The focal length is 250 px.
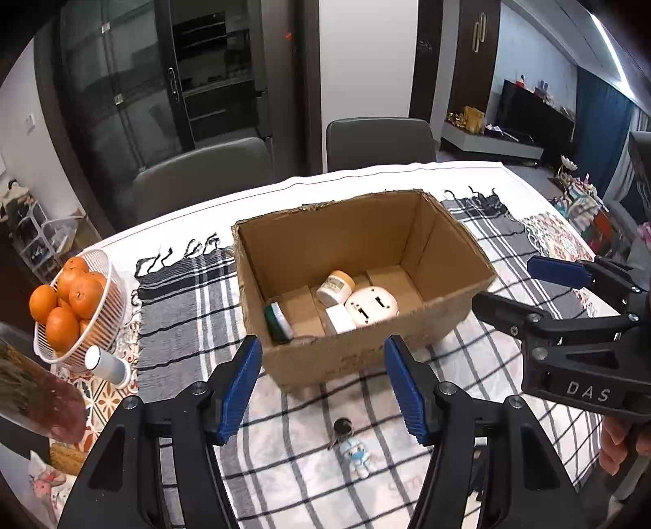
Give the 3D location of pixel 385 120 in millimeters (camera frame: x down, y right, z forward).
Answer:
(-454, 181, 608)

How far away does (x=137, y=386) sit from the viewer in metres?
0.266

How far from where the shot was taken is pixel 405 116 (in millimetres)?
1300

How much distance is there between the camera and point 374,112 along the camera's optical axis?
1.233m

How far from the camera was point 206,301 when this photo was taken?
361 millimetres

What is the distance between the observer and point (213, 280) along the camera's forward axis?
1.269ft

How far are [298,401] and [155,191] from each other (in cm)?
56.5

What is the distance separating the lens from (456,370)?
0.287m

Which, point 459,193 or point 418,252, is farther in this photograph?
point 459,193

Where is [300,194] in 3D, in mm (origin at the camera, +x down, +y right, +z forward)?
(-182, -50, 533)

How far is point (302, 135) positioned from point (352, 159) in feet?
3.381

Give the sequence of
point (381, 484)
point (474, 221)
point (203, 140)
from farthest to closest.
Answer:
point (203, 140), point (474, 221), point (381, 484)

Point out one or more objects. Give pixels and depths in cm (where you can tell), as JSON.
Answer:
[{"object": "white block", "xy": [341, 320], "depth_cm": 28.7}, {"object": "small yellow-lidded jar", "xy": [336, 287], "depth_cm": 31.9}, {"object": "green-lidded tin", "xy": [279, 322], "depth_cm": 28.4}, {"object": "round cream gadget", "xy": [371, 305], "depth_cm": 30.8}, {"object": "checked cloth", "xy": [183, 309], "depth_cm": 35.1}, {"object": "white cup", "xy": [107, 364]}]

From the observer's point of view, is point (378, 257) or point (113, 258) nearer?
point (378, 257)

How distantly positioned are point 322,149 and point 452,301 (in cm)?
140.2

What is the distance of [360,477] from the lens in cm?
20.9

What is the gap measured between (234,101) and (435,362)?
327.0 centimetres

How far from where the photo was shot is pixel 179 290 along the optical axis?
0.374m
